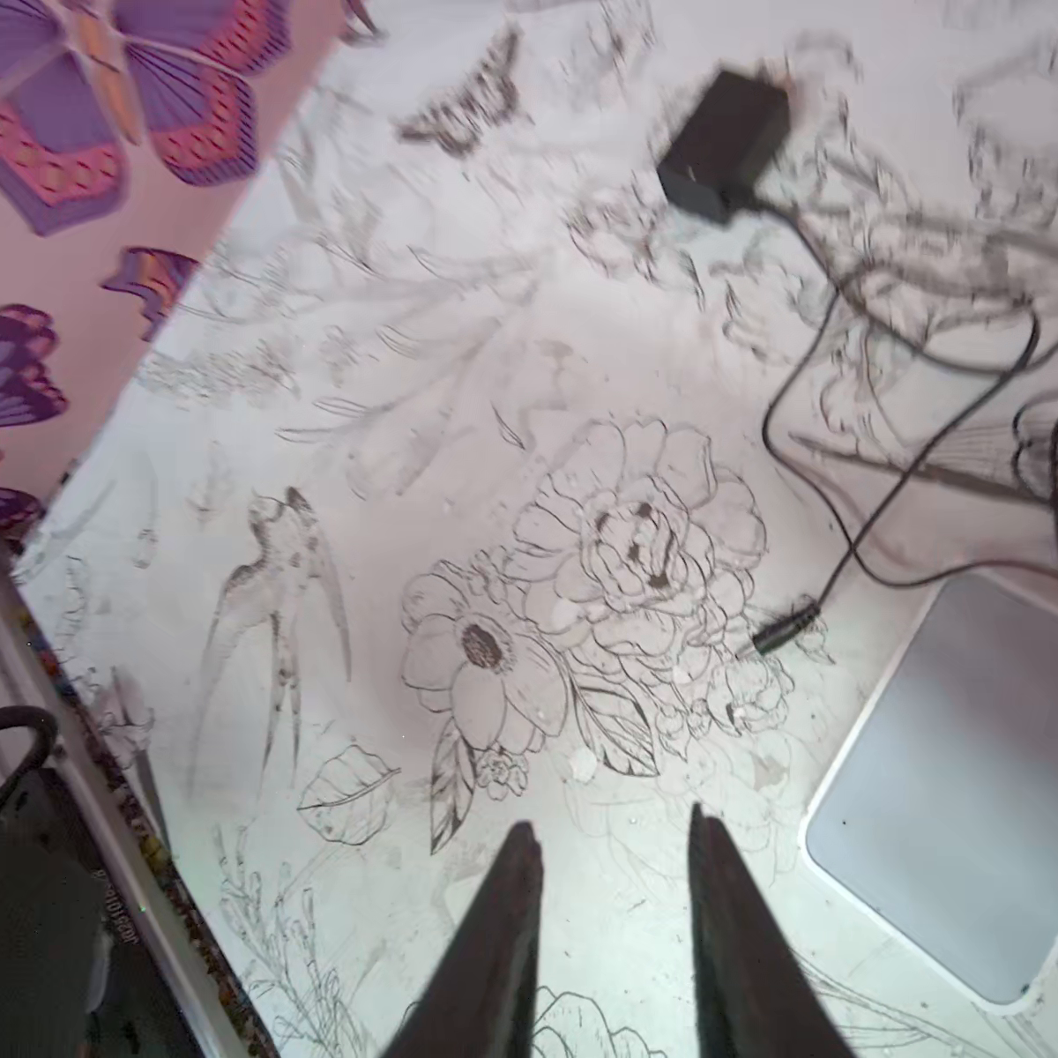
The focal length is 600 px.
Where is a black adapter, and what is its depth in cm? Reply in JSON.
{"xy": [735, 130], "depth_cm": 24.7}
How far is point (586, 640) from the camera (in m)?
0.249
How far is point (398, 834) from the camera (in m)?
0.261
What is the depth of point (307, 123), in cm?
38.7
